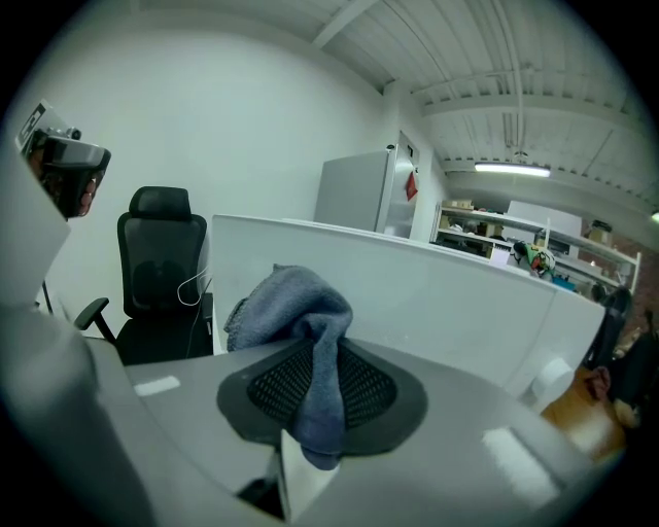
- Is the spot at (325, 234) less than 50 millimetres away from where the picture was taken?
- No.
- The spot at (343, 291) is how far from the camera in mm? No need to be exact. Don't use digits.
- One hundred fourteen millimetres.
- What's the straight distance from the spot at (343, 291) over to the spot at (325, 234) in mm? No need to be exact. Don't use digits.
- Forty-five millimetres.
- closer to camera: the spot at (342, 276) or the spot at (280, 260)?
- The spot at (342, 276).
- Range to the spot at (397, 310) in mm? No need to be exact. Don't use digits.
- Ninety-eight millimetres.
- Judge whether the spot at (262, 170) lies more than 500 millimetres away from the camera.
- Yes.
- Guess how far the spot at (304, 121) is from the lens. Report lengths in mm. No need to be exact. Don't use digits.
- Nine hundred twenty-five millimetres.
